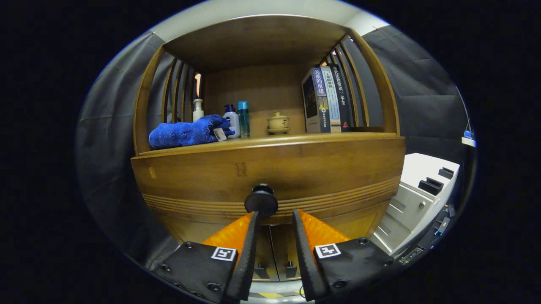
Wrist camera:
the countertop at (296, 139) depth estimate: 199 mm
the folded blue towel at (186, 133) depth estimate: 226 mm
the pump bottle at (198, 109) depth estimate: 432 mm
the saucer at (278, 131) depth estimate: 469 mm
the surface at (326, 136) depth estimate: 204 mm
